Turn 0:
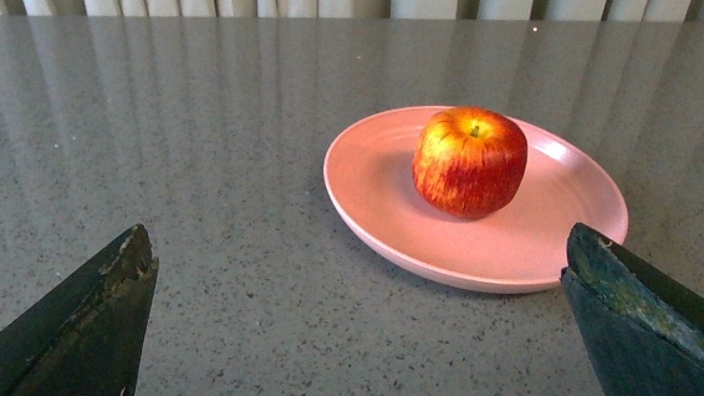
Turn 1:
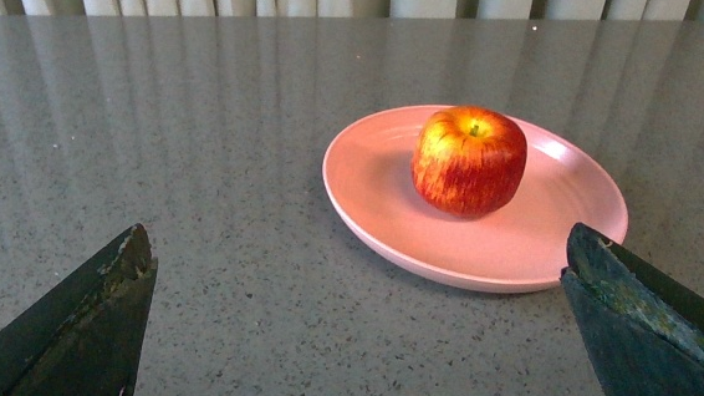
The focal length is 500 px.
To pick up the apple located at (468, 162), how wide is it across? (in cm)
6.7
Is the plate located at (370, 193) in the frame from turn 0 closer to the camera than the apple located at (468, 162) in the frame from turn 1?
no
